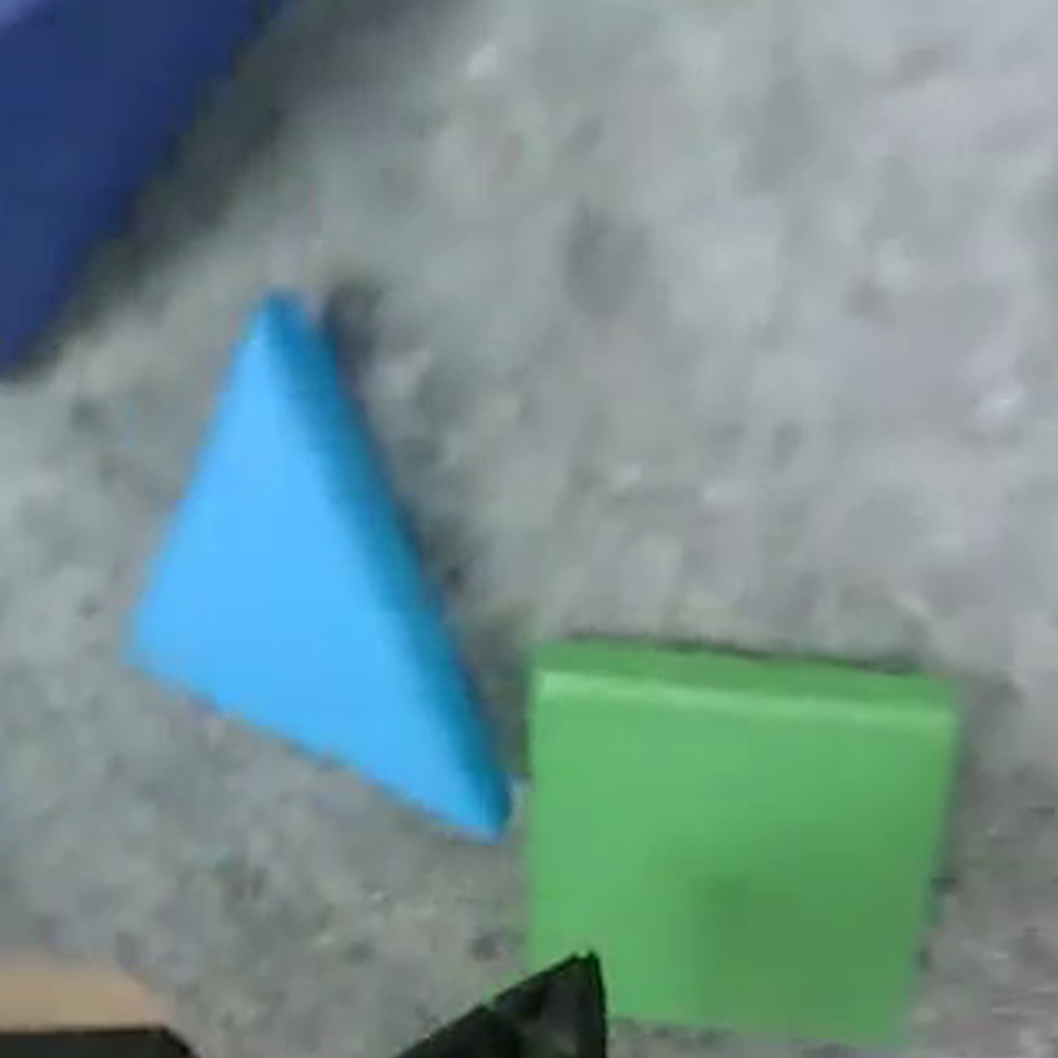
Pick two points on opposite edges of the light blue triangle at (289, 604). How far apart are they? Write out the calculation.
True size ≈ 2.6 cm
Opposite edges: (140, 664), (418, 554)
Apparent size = √((418 − 140)² + (664 − 554)²) = 299 px
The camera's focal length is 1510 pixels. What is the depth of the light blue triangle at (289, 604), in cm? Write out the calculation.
Depth = focal length × true size ÷ apparent size = 1510 × 2.6 ÷ 299 = 13.1 cm
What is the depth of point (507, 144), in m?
0.112
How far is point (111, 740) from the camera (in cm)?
14.1
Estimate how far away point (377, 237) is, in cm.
11.6
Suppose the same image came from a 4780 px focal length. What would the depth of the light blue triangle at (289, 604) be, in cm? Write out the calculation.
Depth = focal length × true size ÷ apparent size = 4780 × 2.6 ÷ 299 = 41.6 cm
